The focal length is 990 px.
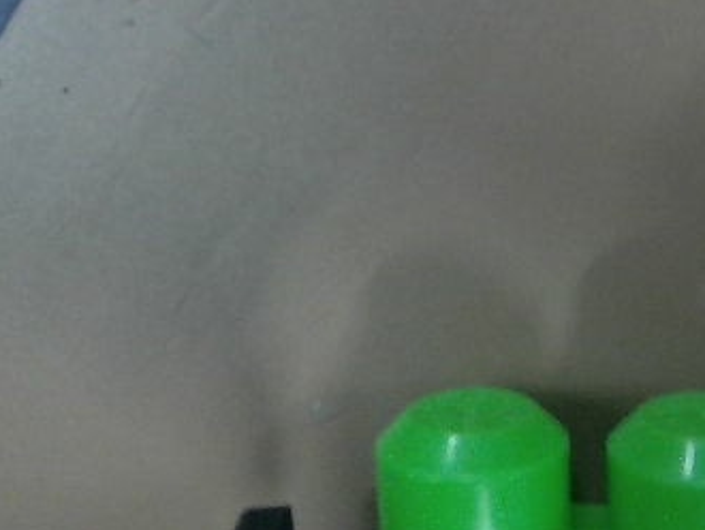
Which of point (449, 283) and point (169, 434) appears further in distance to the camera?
point (169, 434)

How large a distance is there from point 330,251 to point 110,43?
48 millimetres

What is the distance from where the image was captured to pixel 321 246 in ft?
0.512

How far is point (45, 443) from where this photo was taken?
18.0cm

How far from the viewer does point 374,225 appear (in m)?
0.152

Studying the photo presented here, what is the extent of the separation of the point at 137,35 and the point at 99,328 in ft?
0.159

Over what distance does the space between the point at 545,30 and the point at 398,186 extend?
0.032m

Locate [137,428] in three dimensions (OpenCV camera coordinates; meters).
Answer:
(-0.035, 0.027, 0.173)

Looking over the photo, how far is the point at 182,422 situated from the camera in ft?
0.559

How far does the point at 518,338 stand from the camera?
0.490 ft

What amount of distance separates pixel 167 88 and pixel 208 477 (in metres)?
0.064

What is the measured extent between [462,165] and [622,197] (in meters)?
0.024

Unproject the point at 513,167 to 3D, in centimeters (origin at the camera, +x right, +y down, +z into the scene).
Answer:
(2.4, -1.4, 14.4)

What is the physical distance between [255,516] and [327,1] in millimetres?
77

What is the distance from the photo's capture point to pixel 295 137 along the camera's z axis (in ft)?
0.504

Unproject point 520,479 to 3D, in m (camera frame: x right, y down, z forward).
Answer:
(0.020, 0.026, 0.122)

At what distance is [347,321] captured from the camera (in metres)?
0.157

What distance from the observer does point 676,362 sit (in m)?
0.143

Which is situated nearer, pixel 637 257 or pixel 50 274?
pixel 637 257

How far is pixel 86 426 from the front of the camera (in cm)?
17.6

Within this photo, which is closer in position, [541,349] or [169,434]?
[541,349]
